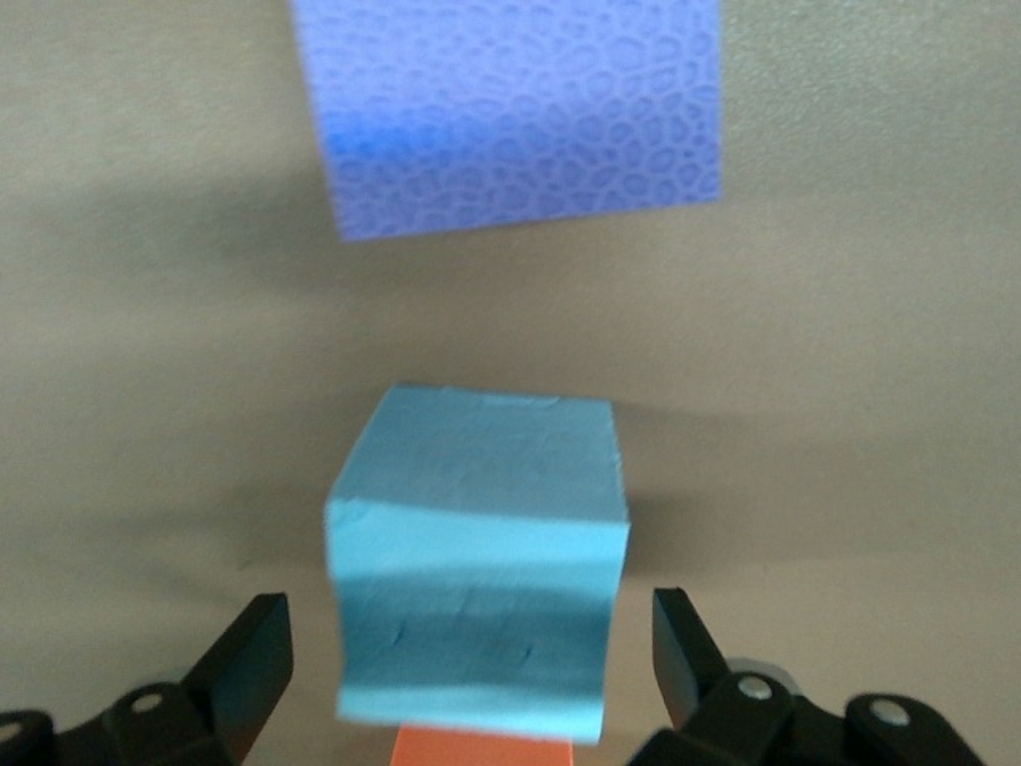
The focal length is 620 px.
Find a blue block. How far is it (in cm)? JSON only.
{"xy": [476, 511], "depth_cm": 12.2}
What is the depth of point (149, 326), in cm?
16.7
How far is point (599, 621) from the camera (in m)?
0.125
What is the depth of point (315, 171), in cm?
14.9
